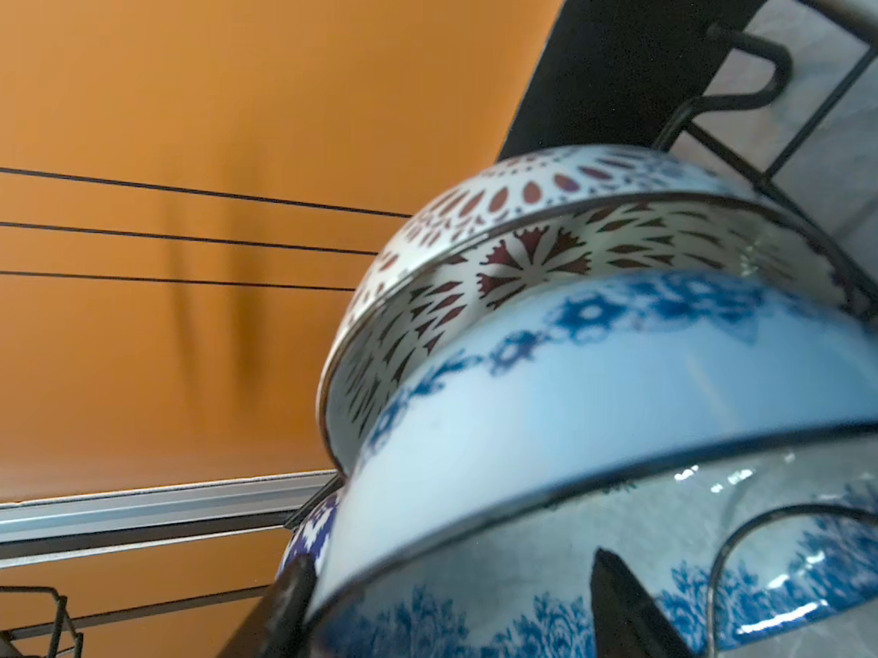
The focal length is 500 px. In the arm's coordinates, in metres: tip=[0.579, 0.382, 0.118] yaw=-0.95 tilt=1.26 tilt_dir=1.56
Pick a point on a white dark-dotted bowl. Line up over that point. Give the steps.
White dark-dotted bowl: at (529, 198)
Where the gripper would land: (729, 527)
Offset right in the picture ~ 0.026 m, after correcting for the viewing angle (in raw pixels, the point is left of the landing spot)
Offset up in the picture ~ 0.061 m
Picture right, in the arm's axes = (cos(yaw), sin(yaw)) = (cos(-0.95), sin(-0.95)) = (0.582, -0.813)
Picture up, in the arm's axes = (-sin(yaw), cos(yaw)) = (0.813, 0.582)
Move = offset right * picture right + offset up * picture up = 0.026 * (0.582, -0.813) + 0.061 * (0.813, 0.582) = (0.065, 0.014) m
New position = tip + move = (0.579, 0.382) + (0.065, 0.014) = (0.644, 0.396) m
Distance to move = sqrt(0.065**2 + 0.014**2) = 0.066 m
Already lined up (within 0.02 m)? 0.066 >= 0.02, so no
